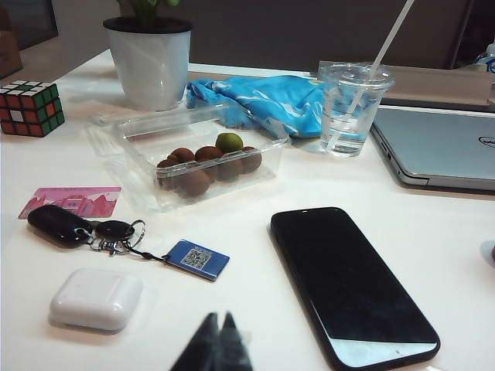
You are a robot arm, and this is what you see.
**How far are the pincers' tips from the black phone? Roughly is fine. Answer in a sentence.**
I estimate 21cm.

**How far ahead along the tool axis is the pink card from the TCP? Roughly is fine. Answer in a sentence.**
The pink card is 25cm ahead.

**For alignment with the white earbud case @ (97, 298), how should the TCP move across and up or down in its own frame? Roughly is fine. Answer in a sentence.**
Move 10cm to the left and 11cm down.

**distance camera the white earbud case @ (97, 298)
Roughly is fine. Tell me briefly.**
Roughly 24cm.

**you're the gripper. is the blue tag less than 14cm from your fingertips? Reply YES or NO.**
NO

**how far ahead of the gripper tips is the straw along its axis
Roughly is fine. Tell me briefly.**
The straw: 38cm.

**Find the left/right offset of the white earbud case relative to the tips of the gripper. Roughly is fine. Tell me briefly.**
10cm to the left.

